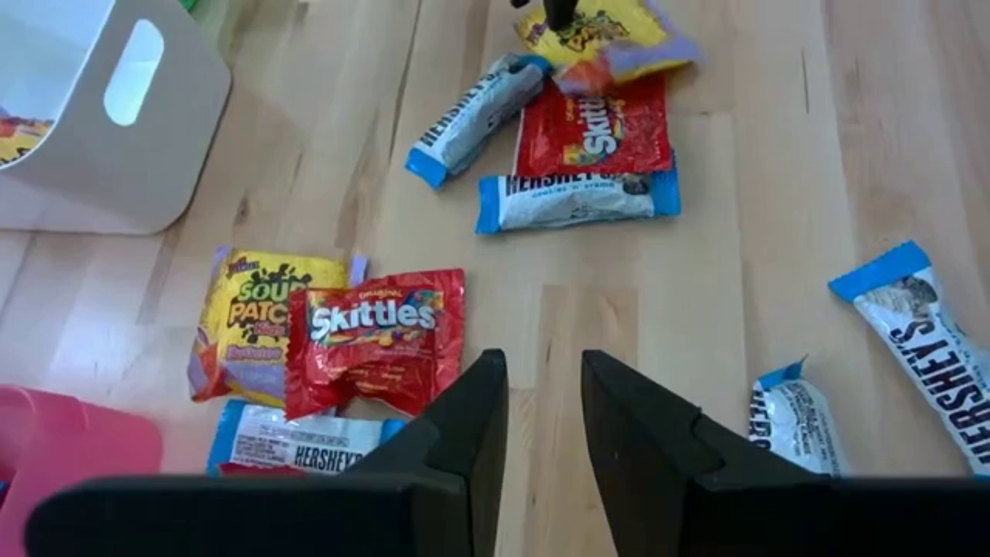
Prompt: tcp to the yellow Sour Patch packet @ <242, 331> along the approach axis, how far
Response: 11.3 cm

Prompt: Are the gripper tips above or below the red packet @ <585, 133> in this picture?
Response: Below

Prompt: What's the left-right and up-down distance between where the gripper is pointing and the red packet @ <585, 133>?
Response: Right: 3.0 cm; up: 4.1 cm

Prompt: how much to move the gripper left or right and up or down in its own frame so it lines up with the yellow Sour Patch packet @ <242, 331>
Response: Left: 13.0 cm; down: 4.5 cm

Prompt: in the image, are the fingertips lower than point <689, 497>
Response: No

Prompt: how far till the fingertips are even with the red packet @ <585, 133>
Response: 15.1 cm

